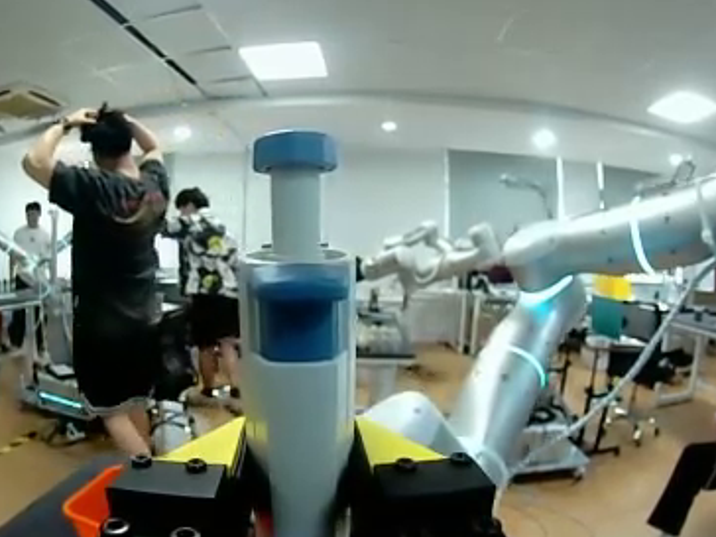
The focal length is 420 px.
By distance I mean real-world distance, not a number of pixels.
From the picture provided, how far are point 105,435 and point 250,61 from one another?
9.282 ft

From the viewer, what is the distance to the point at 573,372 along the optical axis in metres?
3.803

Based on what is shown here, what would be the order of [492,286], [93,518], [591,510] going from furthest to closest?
[492,286], [591,510], [93,518]

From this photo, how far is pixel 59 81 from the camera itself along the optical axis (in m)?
2.631

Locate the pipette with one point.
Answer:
[298,366]

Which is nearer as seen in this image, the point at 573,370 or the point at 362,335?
the point at 362,335

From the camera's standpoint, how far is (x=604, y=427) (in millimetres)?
2489

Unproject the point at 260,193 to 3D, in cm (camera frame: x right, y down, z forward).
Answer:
(-123.4, -96.3, 520.3)

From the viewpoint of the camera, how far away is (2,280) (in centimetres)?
278.5

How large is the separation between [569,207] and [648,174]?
1572mm

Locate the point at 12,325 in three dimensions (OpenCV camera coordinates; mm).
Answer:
(-3199, 551, 2906)

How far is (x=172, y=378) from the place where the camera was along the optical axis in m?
2.156

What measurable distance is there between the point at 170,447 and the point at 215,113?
3.093 metres

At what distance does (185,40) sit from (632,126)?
14.114 ft

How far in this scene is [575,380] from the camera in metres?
3.536

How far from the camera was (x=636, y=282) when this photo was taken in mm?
4733

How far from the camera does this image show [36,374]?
2.409 metres

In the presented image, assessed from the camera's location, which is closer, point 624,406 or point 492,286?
point 624,406
